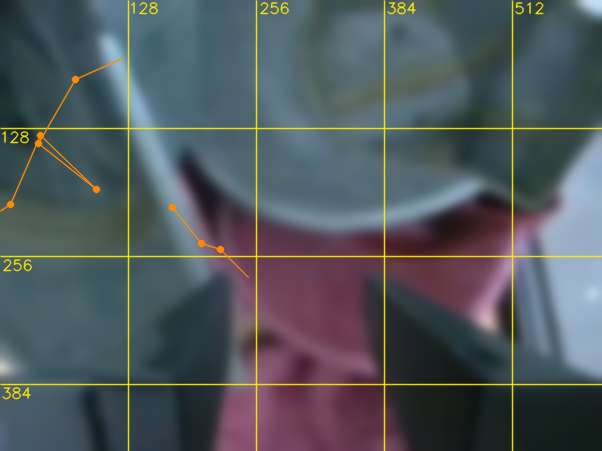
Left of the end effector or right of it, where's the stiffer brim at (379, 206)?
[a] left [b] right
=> [b]
